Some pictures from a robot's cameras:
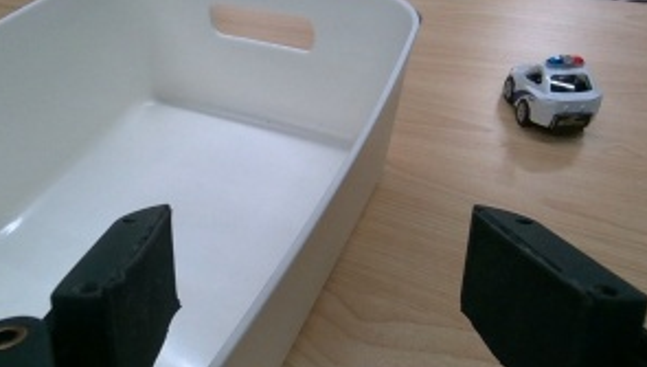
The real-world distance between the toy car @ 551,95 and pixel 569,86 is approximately 1.7 centimeters.
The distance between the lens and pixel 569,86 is 30.5 centimeters.
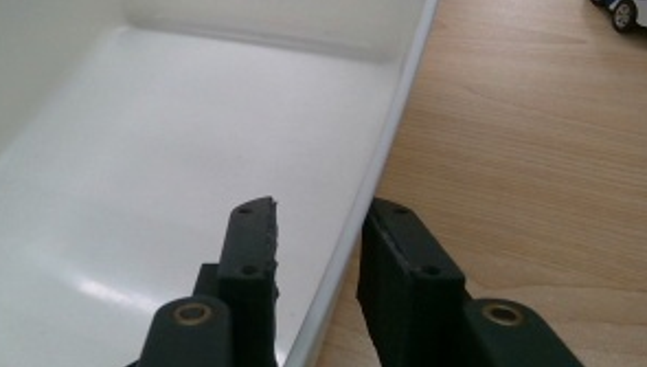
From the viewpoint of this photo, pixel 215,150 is 22.8 centimeters away.
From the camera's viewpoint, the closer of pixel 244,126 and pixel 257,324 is pixel 257,324.
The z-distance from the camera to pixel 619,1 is 27.1 centimeters.
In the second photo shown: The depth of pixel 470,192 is 20.8 centimeters.
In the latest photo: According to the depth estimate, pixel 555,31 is 27.6 centimeters from the camera.
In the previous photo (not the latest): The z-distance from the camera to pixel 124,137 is 31.6 centimeters.
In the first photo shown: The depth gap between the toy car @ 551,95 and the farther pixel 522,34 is 10.9 centimeters.
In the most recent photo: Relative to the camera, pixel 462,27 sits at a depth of 28.1 centimeters.
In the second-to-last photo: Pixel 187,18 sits 30.5 centimeters from the camera.
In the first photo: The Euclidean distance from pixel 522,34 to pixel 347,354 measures 31.6 centimeters.
